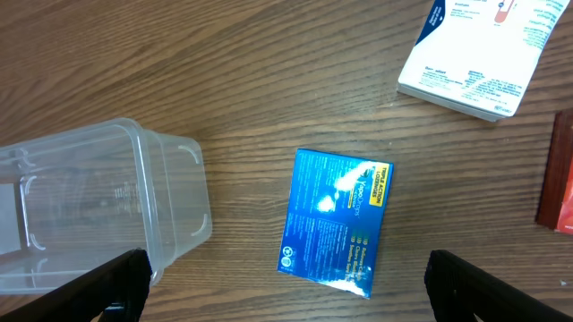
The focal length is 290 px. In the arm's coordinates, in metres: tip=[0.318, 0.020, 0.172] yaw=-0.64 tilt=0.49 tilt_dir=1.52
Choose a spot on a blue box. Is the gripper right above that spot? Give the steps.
Blue box: pixel (341, 183)
Where the gripper would land: (337, 198)
Offset right in the picture ≈ 0.003 m
Offset up in the picture ≈ 0.012 m
Picture right, in the arm's axes = (cos(yaw), sin(yaw)) = (cos(-0.64), sin(-0.64)) = (0.802, -0.597)
Picture up, in the arm's axes = (-sin(yaw), cos(yaw)) = (0.597, 0.802)
Move = offset right * picture right + offset up * picture up = 0.003 * (0.802, -0.597) + 0.012 * (0.597, 0.802) = (0.010, 0.008) m
Goal = tip + move = (0.318, 0.020) + (0.010, 0.008) = (0.328, 0.028) m
Length of the move = sqrt(0.010^2 + 0.008^2) = 0.013 m
Lined up (within 0.02 m)? 0.013 < 0.02, so yes
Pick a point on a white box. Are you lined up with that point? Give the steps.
White box: pixel (470, 65)
Where the gripper would land: (337, 198)
Offset right in the picture ≈ 0.093 m
Offset up in the picture ≈ 0.100 m
Picture right, in the arm's axes = (cos(yaw), sin(yaw)) = (cos(-0.64), sin(-0.64)) = (0.802, -0.597)
Picture up, in the arm's axes = (-sin(yaw), cos(yaw)) = (0.597, 0.802)
Move = offset right * picture right + offset up * picture up = 0.093 * (0.802, -0.597) + 0.100 * (0.597, 0.802) = (0.134, 0.025) m
Goal = tip + move = (0.318, 0.020) + (0.134, 0.025) = (0.452, 0.045) m
Length of the move = sqrt(0.134^2 + 0.025^2) = 0.136 m
Lined up (within 0.02 m)? 0.136 >= 0.02, so no
